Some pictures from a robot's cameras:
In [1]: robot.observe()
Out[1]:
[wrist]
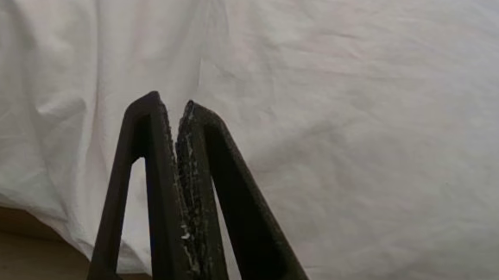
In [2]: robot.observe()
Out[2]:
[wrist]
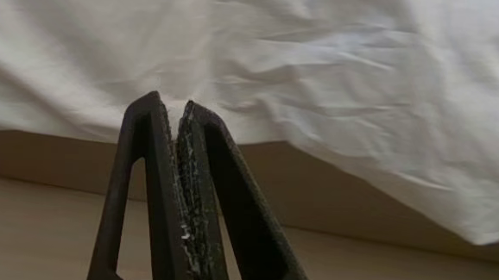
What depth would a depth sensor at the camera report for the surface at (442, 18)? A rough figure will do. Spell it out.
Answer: Forty-nine centimetres
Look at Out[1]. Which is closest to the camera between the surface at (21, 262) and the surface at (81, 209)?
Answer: The surface at (81, 209)
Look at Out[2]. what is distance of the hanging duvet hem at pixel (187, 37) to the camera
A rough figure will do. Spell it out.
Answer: Fifty-six centimetres
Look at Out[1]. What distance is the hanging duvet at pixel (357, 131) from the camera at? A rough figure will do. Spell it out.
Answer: Thirty-six centimetres
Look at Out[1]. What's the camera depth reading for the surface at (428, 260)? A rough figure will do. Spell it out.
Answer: Thirty-nine centimetres
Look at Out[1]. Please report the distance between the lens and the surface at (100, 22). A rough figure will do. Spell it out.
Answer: Forty centimetres
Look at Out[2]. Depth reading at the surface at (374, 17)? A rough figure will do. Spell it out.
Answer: Fifty-one centimetres
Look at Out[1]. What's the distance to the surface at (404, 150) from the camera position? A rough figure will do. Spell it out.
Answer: Thirty-seven centimetres
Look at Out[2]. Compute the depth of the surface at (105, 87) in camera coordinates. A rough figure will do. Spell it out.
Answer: Fifty-six centimetres
